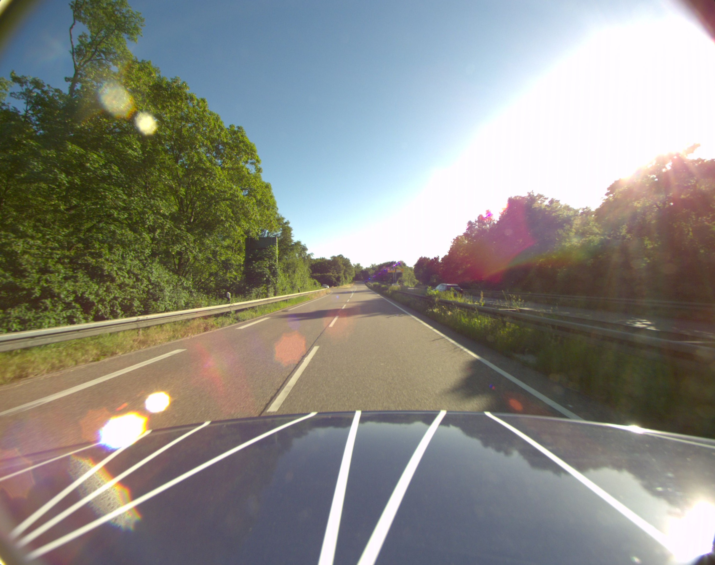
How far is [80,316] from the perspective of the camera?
26.2 feet

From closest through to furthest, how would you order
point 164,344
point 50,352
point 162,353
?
point 50,352 < point 162,353 < point 164,344

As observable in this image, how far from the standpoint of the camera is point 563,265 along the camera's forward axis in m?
24.3

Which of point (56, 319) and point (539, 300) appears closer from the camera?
point (56, 319)

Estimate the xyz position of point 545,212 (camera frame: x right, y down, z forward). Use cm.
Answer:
(2066, -800, 2778)

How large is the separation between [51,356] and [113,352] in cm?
91

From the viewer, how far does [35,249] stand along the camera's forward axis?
7879mm

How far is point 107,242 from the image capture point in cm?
948

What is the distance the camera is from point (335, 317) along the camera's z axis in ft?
40.1

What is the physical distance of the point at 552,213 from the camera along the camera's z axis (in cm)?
2671

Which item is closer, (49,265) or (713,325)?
(49,265)

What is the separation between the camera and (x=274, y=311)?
48.2 ft

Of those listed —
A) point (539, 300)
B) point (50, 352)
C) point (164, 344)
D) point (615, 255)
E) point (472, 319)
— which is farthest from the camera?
point (539, 300)

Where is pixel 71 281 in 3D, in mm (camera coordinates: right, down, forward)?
(-8204, -111, 7176)

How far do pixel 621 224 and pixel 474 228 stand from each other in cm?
6823

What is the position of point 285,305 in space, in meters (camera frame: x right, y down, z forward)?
(-4.95, 1.34, 16.84)

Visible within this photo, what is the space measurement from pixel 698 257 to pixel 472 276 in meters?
44.9

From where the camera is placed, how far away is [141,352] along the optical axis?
6.34m

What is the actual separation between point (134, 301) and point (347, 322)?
7.62 metres

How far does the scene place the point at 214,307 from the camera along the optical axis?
11.3m

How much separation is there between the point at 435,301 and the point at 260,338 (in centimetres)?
800

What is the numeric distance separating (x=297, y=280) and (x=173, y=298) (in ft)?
68.5
